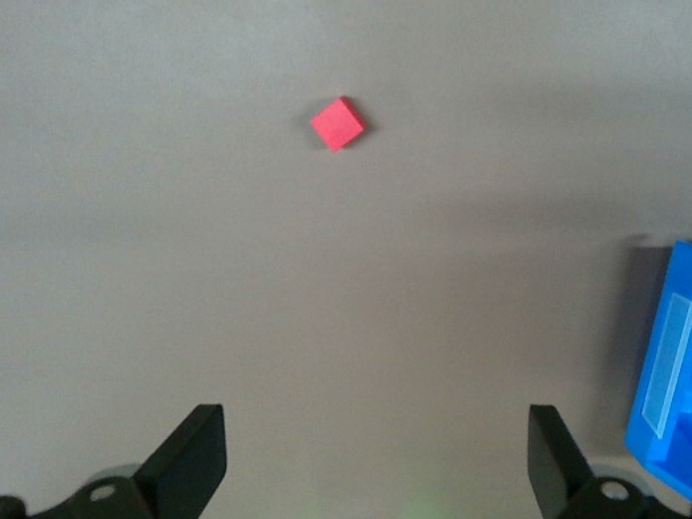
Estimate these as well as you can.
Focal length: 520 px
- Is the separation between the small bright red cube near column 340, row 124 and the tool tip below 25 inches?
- Yep
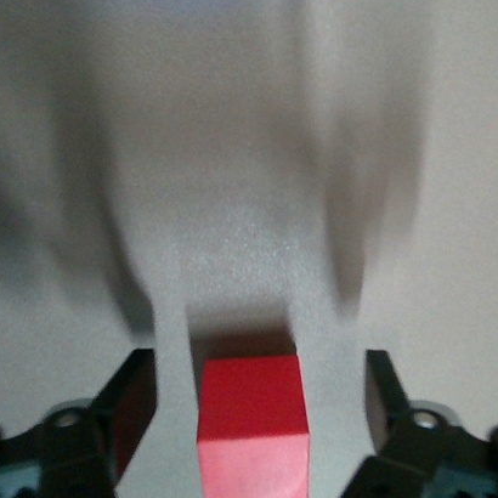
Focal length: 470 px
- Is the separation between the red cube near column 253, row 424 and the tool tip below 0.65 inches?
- Nope
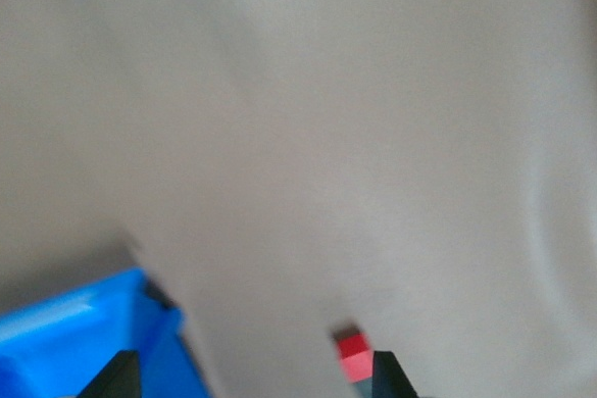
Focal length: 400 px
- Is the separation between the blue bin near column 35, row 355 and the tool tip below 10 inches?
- Nope
